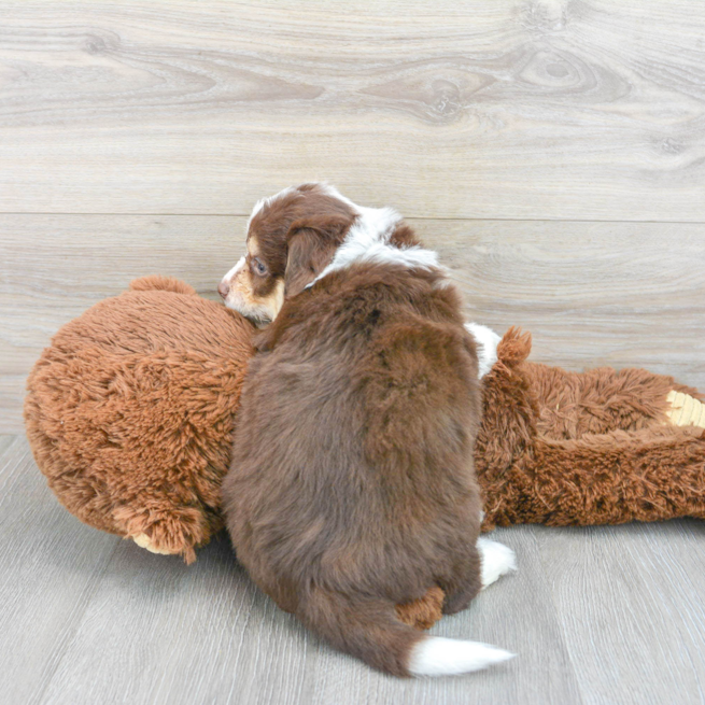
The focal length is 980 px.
Operator: Which has the larger distance to the camera, the brown and white puppy at [357, 434] or the stuffed teddy bear at [527, 445]?
Robot: the stuffed teddy bear
Operator: Is the breadth of the brown and white puppy at [357, 434] smaller than 10 cm? (yes/no)
Robot: no
Operator: How far do you reckon the stuffed teddy bear at [527, 445] is from the brown and white puppy at [357, 434], in centimetres?
Robot: around 15.9 cm
